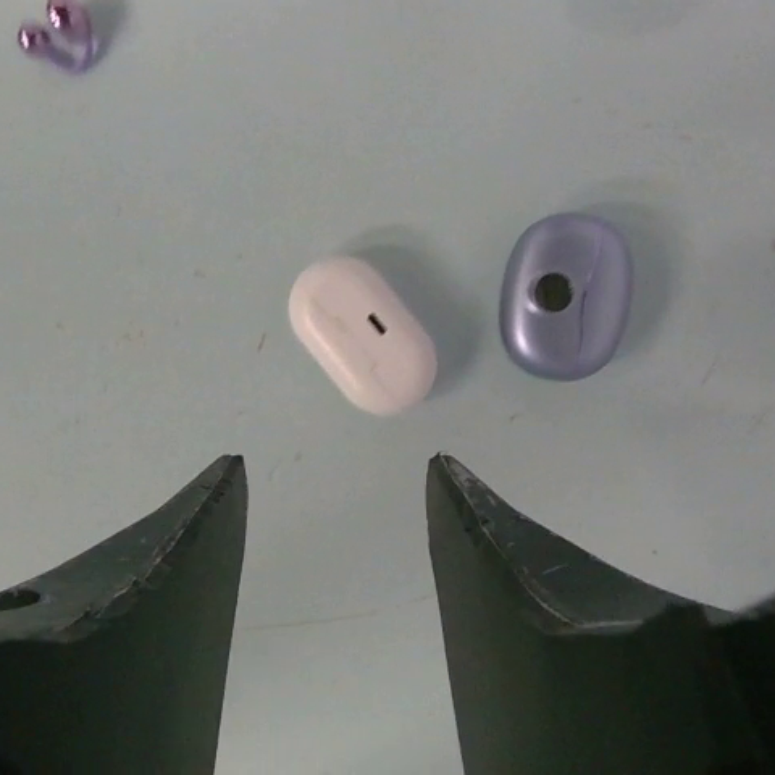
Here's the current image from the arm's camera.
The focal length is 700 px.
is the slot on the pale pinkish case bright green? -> No, it's dark/black
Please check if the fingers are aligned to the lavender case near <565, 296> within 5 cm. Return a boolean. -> False
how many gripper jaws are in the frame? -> Two
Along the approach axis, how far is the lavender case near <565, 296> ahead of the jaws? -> 11.0 cm.
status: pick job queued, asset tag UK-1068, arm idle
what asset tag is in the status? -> UK-1068
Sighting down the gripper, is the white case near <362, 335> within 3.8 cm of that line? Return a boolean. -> False
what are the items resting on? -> A plain light grey surface
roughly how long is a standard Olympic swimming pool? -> 50 metres
